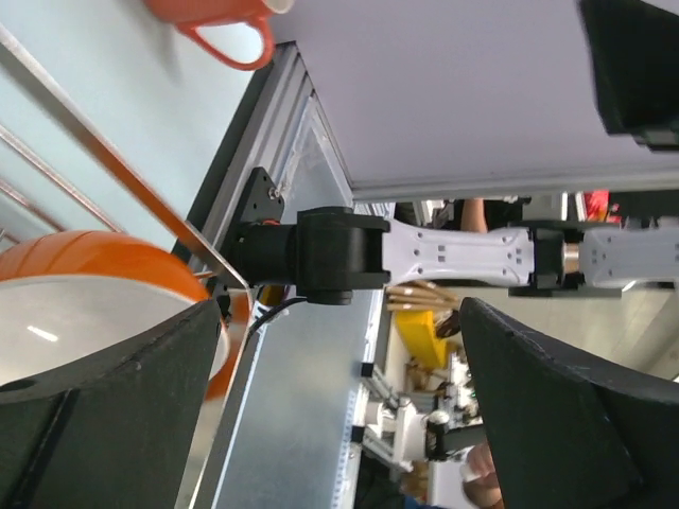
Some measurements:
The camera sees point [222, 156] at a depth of 43.5 cm.
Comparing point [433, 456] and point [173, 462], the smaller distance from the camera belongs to point [173, 462].
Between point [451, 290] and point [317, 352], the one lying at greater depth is point [451, 290].
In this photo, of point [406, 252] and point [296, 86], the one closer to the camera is point [406, 252].
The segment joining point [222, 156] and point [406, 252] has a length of 21.8 cm.
